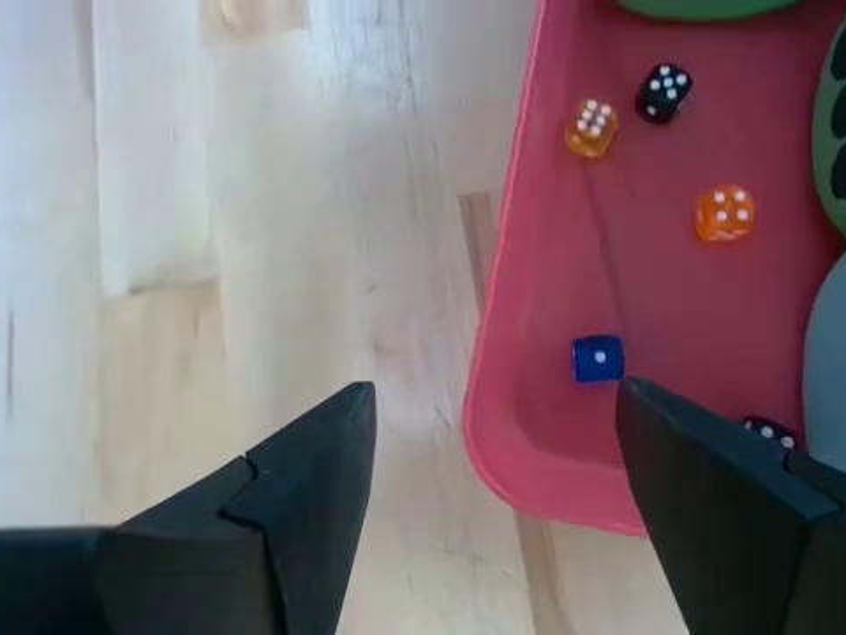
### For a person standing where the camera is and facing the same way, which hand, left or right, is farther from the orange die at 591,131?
left

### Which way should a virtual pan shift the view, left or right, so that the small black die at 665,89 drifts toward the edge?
left

